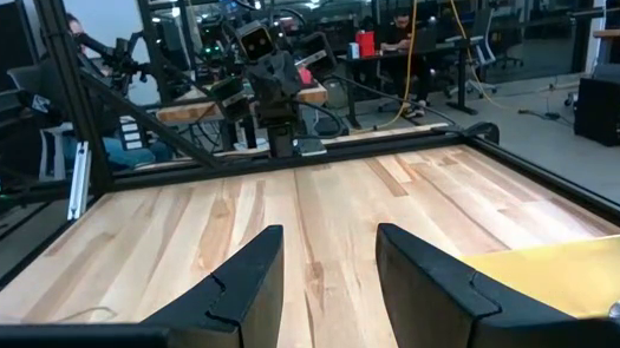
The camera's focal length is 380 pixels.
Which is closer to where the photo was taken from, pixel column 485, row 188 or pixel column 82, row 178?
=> pixel column 485, row 188
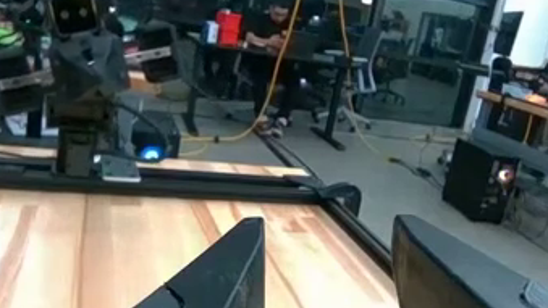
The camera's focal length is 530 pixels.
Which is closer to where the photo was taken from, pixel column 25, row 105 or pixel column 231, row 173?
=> pixel column 25, row 105
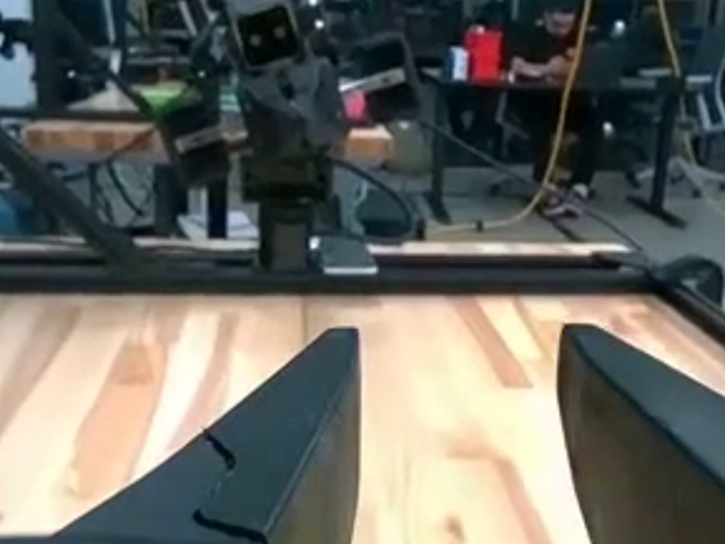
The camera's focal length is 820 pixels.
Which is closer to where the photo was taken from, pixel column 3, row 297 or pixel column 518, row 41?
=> pixel column 3, row 297
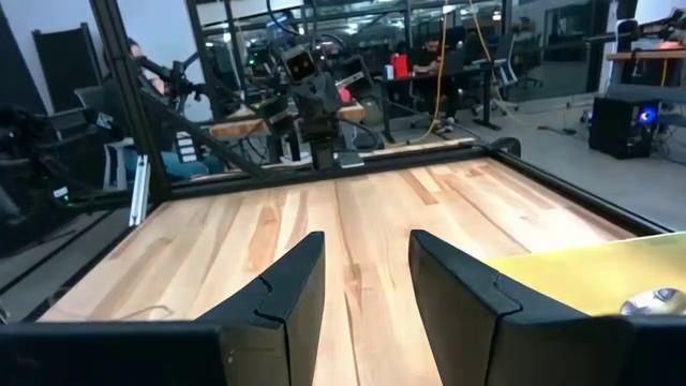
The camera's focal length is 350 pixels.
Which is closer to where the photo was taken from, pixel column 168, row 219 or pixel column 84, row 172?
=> pixel column 168, row 219
